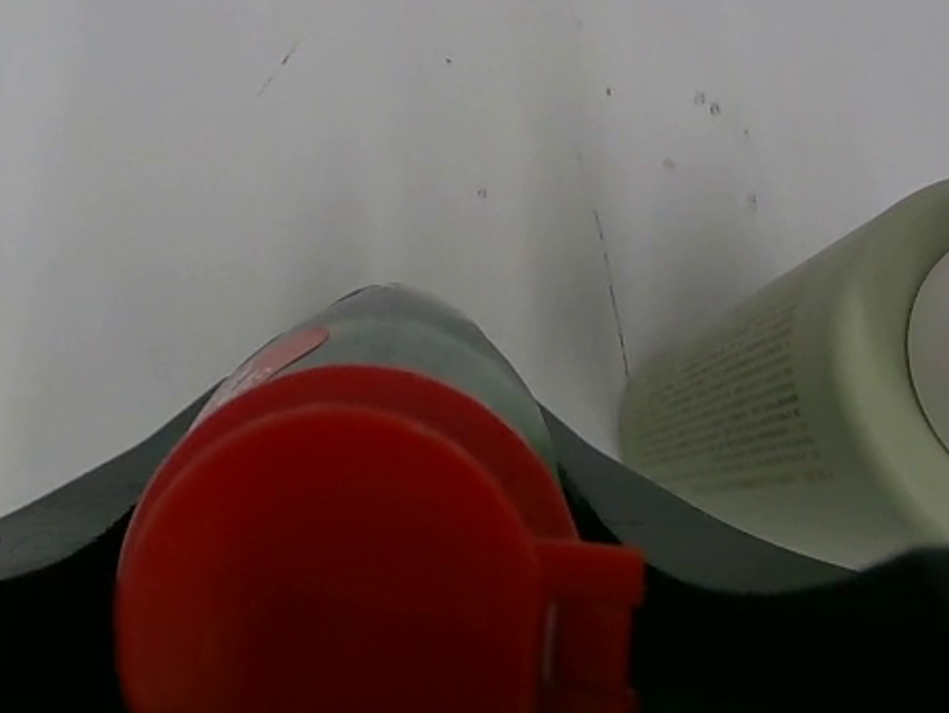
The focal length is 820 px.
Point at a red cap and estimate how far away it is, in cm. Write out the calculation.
Position in the image: (349, 618)
Opposite edges: (119, 581), (640, 581)
Apparent size = 640 - 119 = 521 px
Actual size ~ 4.2 cm
Depth = focal length * actual size / apparent size = 820 * 4.2 / 521 = 6.6 cm
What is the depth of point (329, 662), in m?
0.062
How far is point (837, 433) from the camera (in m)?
0.125
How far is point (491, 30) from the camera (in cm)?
26.4
